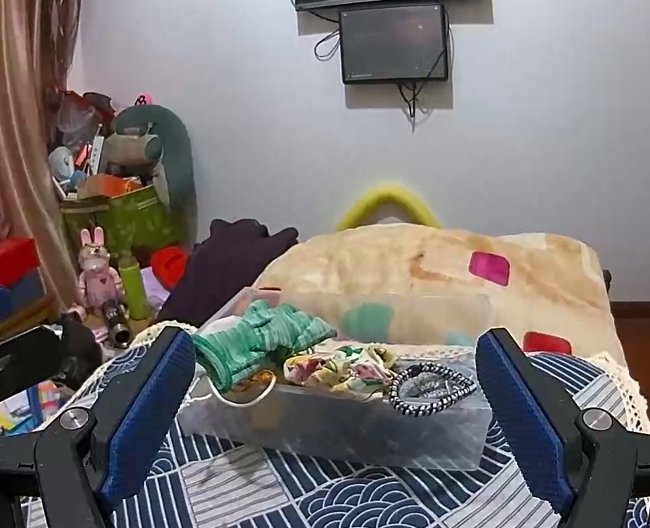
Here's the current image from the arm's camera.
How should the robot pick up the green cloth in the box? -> It should pinch a raised fold of the cloth and lift slowly so that it doesn't drag other items out with it.
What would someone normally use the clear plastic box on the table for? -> It is normally used for storing and organising small household items.
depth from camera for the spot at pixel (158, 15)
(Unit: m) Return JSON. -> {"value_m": 1.59}
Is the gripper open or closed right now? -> It is open.
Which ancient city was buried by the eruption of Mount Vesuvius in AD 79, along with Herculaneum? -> Pompeii was buried by that eruption.
